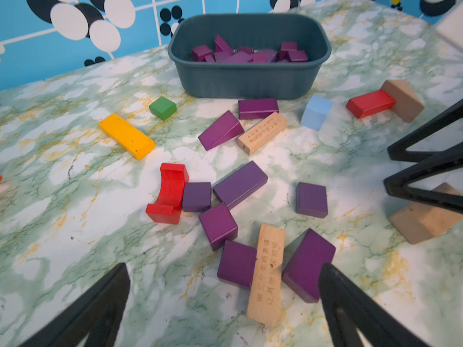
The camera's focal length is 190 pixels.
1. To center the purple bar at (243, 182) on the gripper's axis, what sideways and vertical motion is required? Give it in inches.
The gripper should go 1.1 inches right and 1.3 inches down.
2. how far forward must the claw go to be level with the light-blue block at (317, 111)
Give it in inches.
Roughly 8.0 inches ahead of the tips.
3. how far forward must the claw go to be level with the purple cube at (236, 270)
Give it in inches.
Roughly 1.9 inches ahead of the tips.
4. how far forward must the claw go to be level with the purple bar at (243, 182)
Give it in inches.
Roughly 5.2 inches ahead of the tips.
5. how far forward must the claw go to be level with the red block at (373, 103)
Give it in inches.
Roughly 9.2 inches ahead of the tips.
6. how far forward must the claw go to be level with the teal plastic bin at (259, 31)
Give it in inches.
Roughly 14.8 inches ahead of the tips.
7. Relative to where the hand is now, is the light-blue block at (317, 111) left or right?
Right, judging by the image.
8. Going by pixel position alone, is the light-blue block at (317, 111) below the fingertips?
No.
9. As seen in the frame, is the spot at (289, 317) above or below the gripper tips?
The spot at (289, 317) appears below the gripper tips in the frame.
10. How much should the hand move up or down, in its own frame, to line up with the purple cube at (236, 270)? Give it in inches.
You'd move 2.5 inches down.
